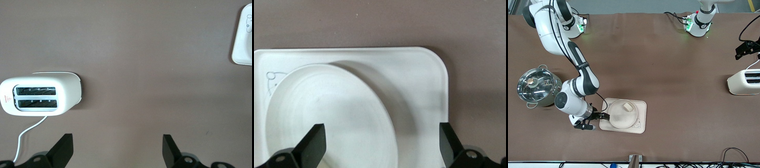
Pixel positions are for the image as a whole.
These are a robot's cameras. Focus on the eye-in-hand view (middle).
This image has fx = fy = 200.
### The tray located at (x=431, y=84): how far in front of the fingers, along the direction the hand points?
5.9 centimeters

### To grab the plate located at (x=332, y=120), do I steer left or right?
left

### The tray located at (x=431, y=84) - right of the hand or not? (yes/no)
yes

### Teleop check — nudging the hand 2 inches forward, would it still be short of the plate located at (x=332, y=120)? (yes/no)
yes

